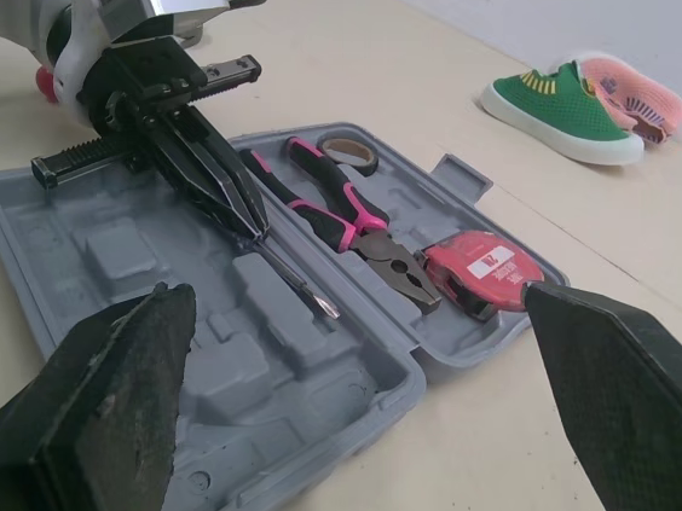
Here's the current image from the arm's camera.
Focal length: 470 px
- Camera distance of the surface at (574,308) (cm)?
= 8.2
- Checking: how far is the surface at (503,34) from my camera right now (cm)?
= 74.2
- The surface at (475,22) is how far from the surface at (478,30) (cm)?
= 1.4
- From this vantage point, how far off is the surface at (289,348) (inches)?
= 7.2
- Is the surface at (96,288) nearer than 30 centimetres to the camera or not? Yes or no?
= yes
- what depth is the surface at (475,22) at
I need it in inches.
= 30.1
